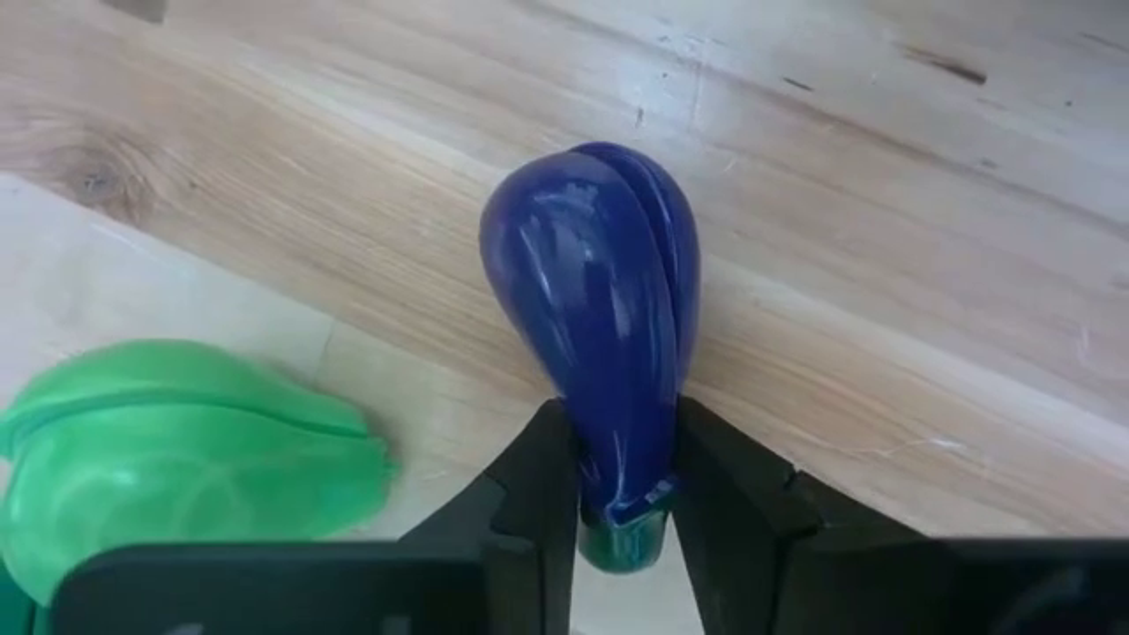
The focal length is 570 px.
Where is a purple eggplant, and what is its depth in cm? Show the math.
Position in the image: (590, 235)
Edges: (558, 154), (673, 486)
Size in the image = sqrt((673 - 558)^2 + (486 - 154)^2) = 351 px
Actual size: about 5.7 cm
Distance = focal length * actual size / size in the image = 570 * 5.7 / 351 = 9.3 cm
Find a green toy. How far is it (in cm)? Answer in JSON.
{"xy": [170, 447], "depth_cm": 8.9}
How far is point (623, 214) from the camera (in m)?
0.089
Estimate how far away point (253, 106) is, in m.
0.123
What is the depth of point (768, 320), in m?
0.116
